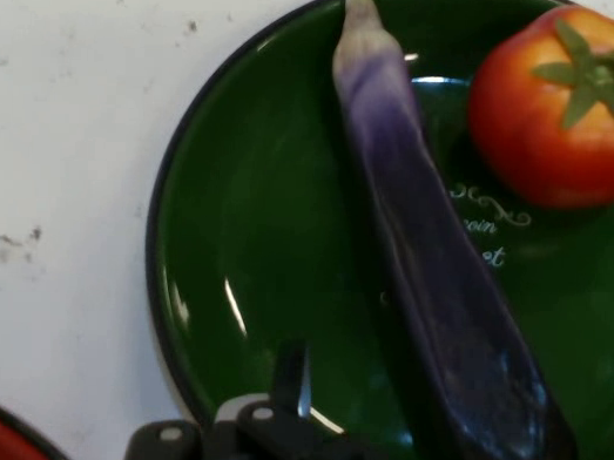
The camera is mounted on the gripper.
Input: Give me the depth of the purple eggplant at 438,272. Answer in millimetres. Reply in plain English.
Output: The range from the camera to the purple eggplant at 438,272 is 242 mm.
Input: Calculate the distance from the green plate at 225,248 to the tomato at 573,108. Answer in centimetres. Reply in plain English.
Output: The straight-line distance between the green plate at 225,248 and the tomato at 573,108 is 13.7 cm.
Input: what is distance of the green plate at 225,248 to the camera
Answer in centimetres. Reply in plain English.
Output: The green plate at 225,248 sits 27.8 cm from the camera.
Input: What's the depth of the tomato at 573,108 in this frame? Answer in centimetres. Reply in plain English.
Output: The tomato at 573,108 sits 24.3 cm from the camera.
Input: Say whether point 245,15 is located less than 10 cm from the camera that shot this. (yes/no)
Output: No.
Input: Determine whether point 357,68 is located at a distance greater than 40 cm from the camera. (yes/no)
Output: No.
